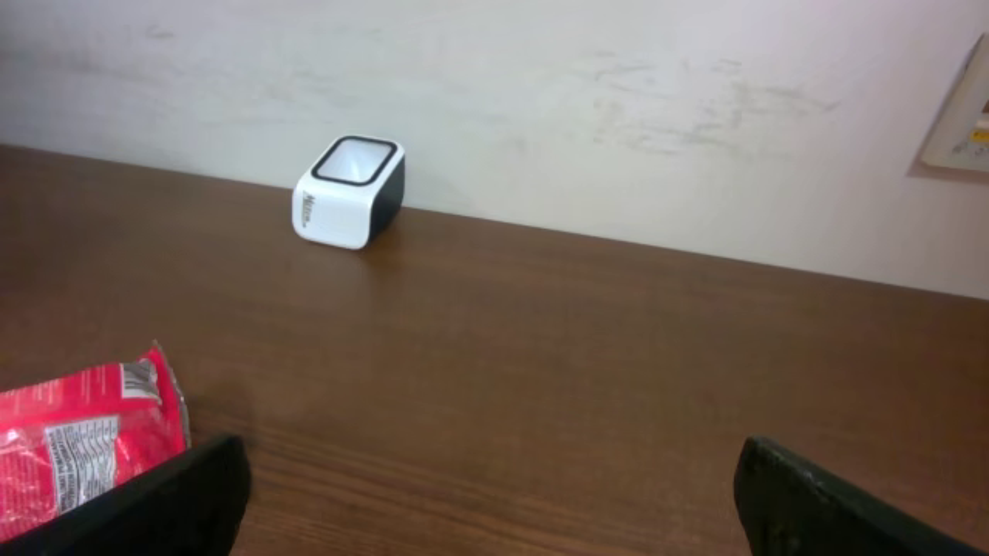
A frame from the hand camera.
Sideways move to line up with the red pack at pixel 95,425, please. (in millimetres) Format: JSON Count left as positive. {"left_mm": 198}
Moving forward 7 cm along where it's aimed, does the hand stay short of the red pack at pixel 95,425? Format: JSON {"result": true}
